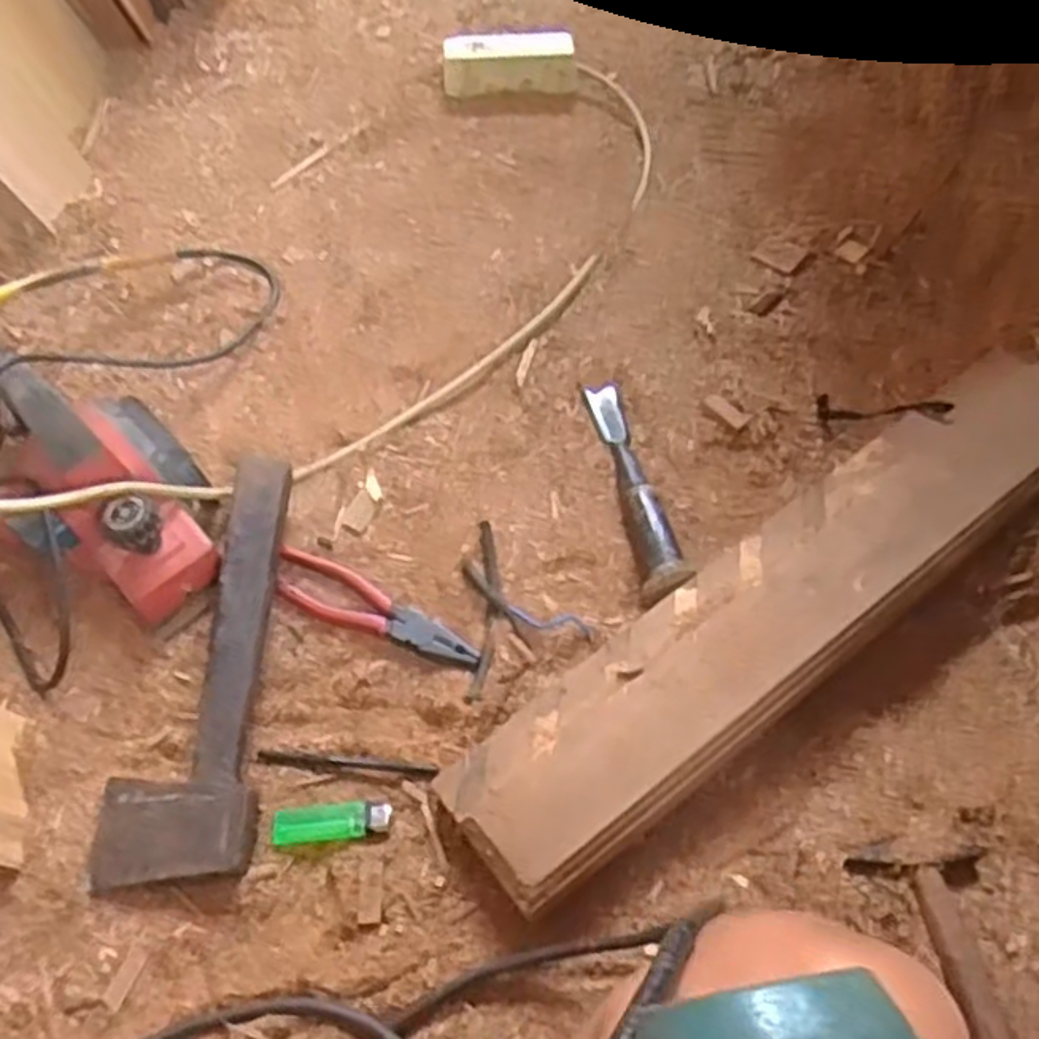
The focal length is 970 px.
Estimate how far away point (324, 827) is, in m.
0.682
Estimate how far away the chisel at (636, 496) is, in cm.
82.2
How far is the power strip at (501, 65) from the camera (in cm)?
119.3
